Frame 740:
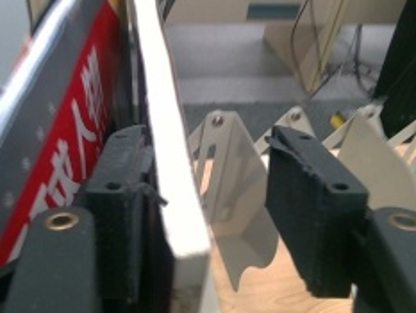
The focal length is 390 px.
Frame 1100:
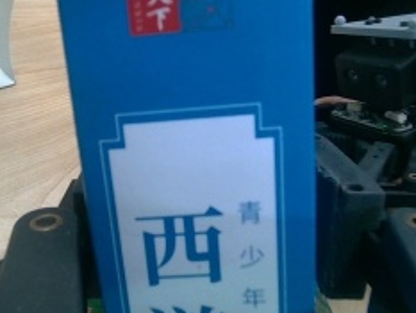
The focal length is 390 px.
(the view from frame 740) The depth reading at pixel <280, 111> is 1.69 m.
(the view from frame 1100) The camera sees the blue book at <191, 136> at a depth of 0.06 m.
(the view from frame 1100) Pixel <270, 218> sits 0.07 m from the camera.
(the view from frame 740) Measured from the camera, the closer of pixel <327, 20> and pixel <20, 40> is pixel <20, 40>.
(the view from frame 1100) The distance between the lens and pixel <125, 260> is 0.07 m.
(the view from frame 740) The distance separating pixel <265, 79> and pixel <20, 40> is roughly 1.09 m.
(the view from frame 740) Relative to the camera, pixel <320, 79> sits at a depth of 1.86 m.
